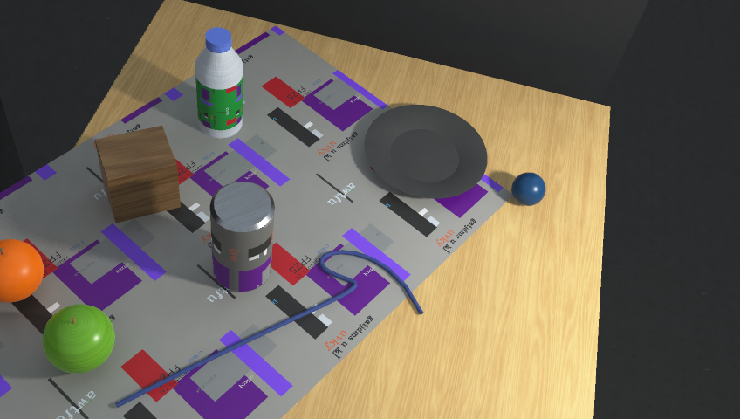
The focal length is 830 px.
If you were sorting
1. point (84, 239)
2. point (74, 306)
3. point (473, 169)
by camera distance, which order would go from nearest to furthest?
point (74, 306) < point (84, 239) < point (473, 169)

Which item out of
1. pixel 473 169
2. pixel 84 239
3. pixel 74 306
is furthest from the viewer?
pixel 473 169

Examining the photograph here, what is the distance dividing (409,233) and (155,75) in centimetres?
41.1

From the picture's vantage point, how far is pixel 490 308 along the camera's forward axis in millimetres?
956

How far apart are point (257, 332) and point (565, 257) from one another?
0.387m

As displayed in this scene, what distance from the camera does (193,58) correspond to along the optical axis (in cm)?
114.3

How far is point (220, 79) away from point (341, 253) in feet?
0.824

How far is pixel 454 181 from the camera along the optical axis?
105.4cm

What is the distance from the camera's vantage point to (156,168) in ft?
3.009

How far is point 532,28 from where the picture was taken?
124.7cm

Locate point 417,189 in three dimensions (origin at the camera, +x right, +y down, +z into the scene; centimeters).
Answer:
(5.9, -2.5, 103.4)

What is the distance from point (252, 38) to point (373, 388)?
55.8 centimetres

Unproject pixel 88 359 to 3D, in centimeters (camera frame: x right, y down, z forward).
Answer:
(-27.5, 14.6, 80.9)

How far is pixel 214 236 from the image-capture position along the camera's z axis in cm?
86.3

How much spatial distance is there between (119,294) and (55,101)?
1.160 m

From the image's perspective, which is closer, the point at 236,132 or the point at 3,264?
the point at 3,264

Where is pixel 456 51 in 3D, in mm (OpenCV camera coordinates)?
(138, -251, 1311)

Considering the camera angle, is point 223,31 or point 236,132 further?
point 236,132

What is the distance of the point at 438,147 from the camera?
1.094 meters

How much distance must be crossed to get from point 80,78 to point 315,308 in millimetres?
1295

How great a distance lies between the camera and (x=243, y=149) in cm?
105.4

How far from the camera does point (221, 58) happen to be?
0.970 meters
